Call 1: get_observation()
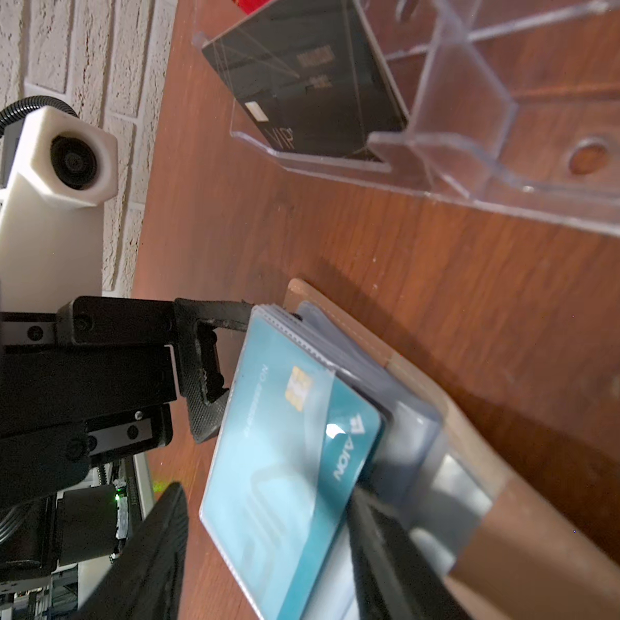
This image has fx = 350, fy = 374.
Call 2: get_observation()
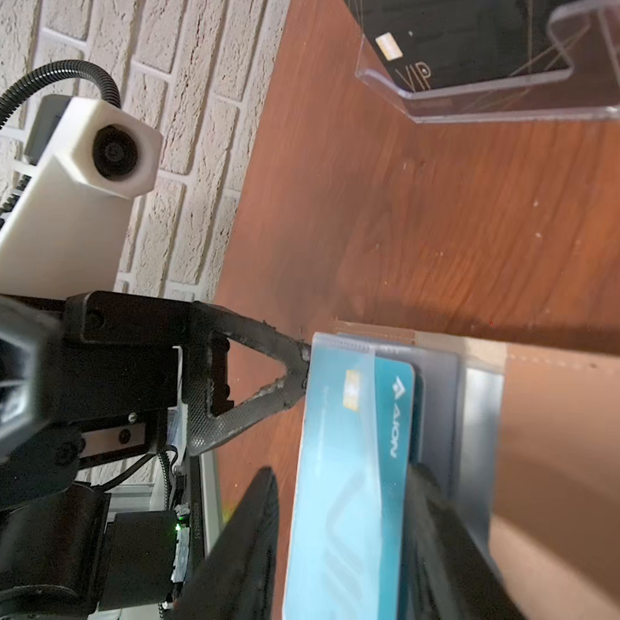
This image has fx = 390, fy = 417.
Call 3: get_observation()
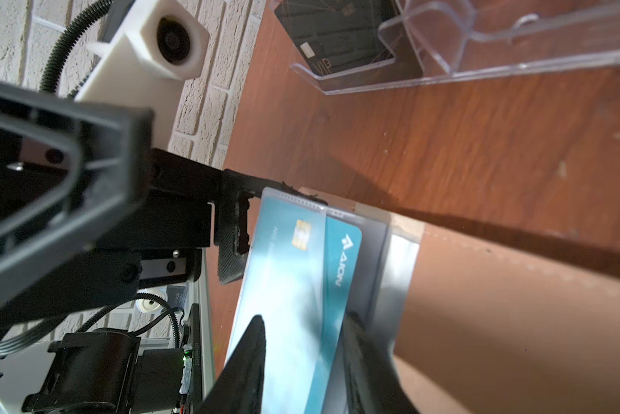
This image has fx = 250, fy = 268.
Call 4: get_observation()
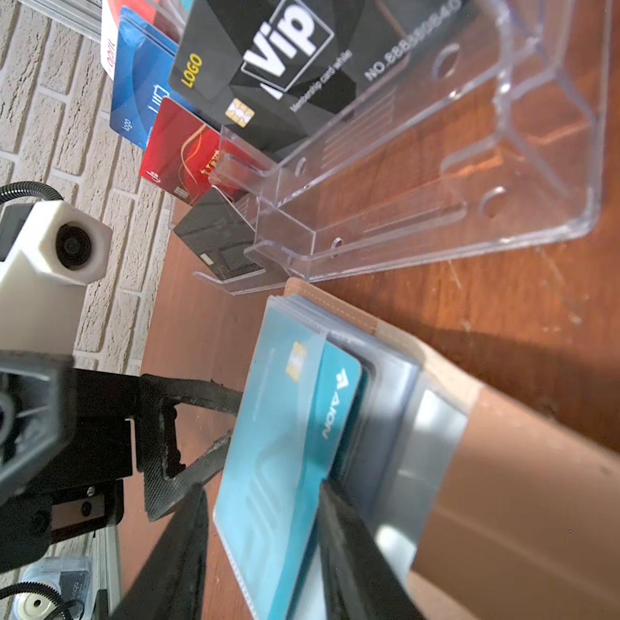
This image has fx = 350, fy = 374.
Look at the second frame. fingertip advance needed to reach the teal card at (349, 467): 0.6 inches
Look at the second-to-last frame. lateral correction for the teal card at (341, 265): right
